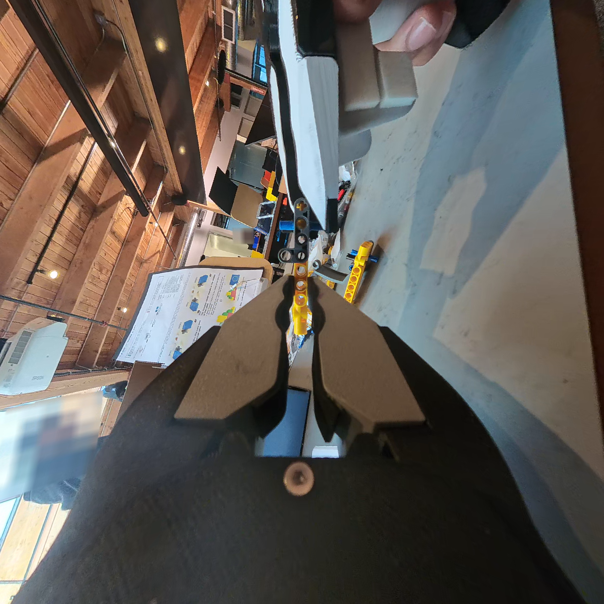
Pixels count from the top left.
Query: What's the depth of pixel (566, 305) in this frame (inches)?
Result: 3.3 in.
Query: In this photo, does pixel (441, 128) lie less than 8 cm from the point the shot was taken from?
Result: No.
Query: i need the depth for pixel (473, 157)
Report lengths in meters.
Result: 0.141 m.
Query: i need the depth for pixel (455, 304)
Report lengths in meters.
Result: 0.129 m.
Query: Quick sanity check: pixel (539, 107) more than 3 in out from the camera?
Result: Yes.
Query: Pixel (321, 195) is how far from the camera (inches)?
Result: 4.6 in.
